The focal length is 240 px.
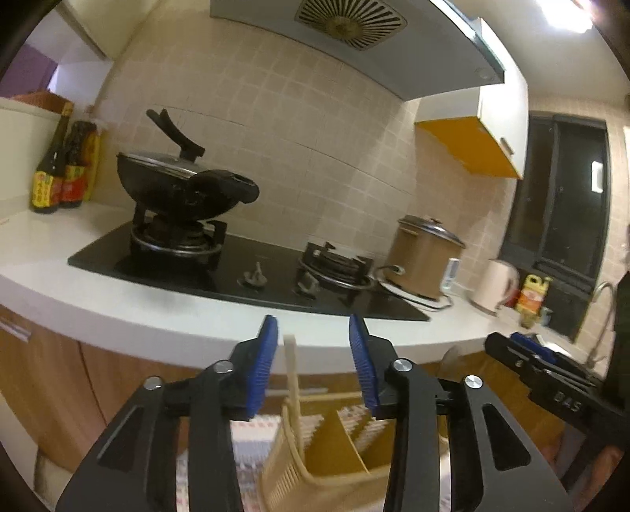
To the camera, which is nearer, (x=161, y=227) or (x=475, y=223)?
(x=161, y=227)

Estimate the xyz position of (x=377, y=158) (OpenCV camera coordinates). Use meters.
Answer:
(0.257, -0.417, 0.896)

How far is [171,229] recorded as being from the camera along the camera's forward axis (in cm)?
42.5

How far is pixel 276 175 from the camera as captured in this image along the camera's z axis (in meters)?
0.78

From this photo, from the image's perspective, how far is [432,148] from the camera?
0.98 m

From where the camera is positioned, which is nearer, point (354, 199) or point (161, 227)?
point (161, 227)

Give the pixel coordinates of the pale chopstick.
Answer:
(290, 370)

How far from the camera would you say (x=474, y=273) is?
1076 mm

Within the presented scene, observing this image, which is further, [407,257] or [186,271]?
[407,257]

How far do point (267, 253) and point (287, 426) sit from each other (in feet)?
1.72

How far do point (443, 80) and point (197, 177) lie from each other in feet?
2.83

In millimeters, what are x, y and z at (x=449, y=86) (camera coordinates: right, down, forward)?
(488, -631, 602)

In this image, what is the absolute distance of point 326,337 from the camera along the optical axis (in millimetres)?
320

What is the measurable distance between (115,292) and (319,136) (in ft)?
2.58

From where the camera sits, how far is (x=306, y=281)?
1.488 ft

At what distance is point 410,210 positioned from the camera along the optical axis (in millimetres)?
1040

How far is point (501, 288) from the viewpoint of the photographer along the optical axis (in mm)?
835

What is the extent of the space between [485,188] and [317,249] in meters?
1.10
